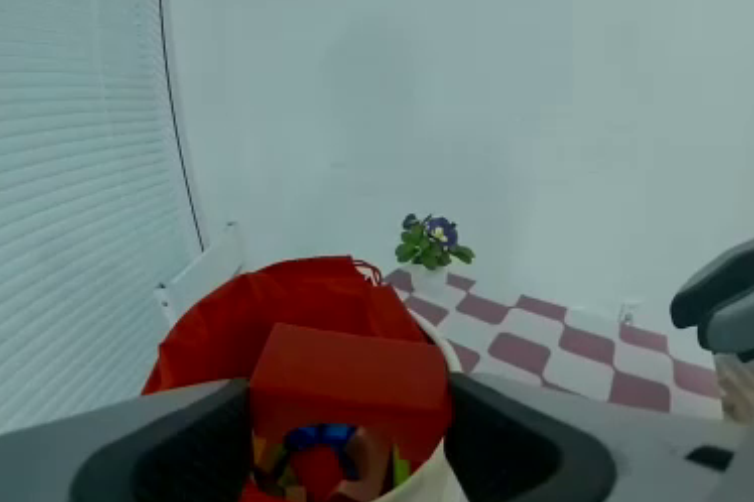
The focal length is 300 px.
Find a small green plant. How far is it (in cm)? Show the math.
Location: (430, 242)
Edges: (401, 235), (472, 252)
Size in pixels = sqrt((472 - 401)^2 + (252 - 235)^2) = 73 px
Actual size: about 12.7 cm
Depth = focal length * actual size / size in pixels = 300 * 12.7 / 73 = 52.2 cm
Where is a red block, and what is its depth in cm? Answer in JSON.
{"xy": [384, 386], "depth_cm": 8.2}
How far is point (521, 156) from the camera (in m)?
0.731
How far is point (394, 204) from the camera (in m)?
0.873
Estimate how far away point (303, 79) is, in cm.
78.2
